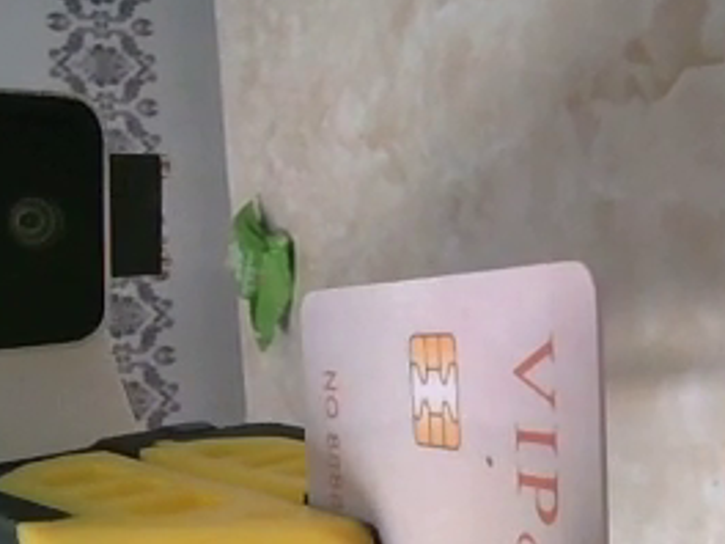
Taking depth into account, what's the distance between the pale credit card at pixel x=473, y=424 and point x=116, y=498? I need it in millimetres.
54 mm
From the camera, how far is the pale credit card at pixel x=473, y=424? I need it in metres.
0.100 m
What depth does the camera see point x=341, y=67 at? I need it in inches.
21.4 in
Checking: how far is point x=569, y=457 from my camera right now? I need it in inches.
3.4 in
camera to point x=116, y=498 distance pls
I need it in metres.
0.136 m
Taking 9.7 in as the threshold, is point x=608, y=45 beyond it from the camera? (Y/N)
Y
